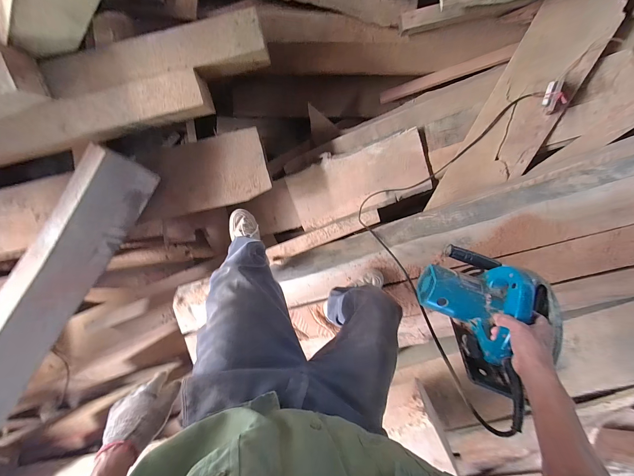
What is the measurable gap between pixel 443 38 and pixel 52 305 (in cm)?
247.4

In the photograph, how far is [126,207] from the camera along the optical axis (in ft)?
4.643

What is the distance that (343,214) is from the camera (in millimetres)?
1724

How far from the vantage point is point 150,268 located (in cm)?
171.9

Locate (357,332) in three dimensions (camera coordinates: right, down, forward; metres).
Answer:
(0.091, 0.211, 0.596)

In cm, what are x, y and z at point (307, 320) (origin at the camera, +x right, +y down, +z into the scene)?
(-4.2, 34.9, 113.2)

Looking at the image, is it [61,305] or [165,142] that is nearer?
[61,305]

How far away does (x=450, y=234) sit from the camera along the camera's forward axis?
99.5cm

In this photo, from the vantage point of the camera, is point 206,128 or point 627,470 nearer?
point 627,470

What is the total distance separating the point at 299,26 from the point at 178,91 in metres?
0.868

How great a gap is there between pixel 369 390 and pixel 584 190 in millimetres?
1046

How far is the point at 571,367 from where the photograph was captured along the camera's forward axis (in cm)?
122.4

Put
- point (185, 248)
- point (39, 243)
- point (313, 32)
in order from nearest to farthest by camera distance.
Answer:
point (39, 243)
point (313, 32)
point (185, 248)

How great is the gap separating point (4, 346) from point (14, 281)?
0.315 meters

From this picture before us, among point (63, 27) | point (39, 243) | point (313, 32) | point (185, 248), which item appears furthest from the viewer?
point (185, 248)

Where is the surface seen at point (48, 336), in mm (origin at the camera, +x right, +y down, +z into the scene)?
(-1393, 512, 1393)

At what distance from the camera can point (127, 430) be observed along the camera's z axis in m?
0.423

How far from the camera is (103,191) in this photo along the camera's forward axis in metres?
1.339

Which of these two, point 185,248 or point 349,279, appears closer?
point 349,279

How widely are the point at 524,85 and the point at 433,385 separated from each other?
1539mm

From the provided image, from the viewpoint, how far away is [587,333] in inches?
46.76

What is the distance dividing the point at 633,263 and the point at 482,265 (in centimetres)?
78.7

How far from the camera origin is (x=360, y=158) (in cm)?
159.8
